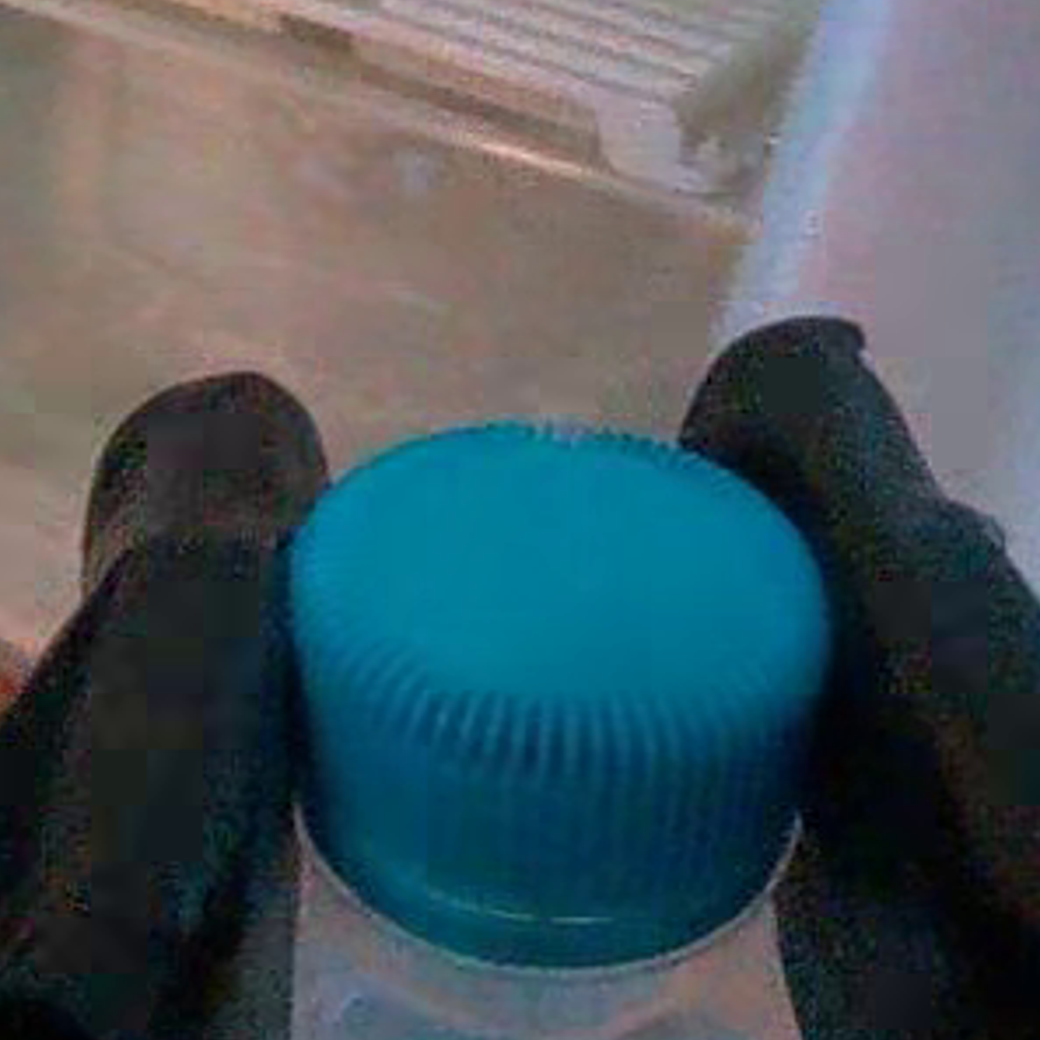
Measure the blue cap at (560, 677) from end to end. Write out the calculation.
Physical size ≈ 2.8 cm
Endpoints: (560, 432), (560, 964)
Apparent size = 964 − 432 = 532 px
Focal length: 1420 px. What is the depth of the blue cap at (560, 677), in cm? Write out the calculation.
Distance = focal length × physical size ÷ apparent size = 1420 × 2.8 ÷ 532 = 7.5 cm
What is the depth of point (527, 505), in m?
0.077
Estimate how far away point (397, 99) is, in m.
0.467
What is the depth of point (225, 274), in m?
0.561
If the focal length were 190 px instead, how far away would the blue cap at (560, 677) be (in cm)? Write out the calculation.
Distance = focal length × physical size ÷ apparent size = 190 × 2.8 ÷ 532 = 1.0 cm
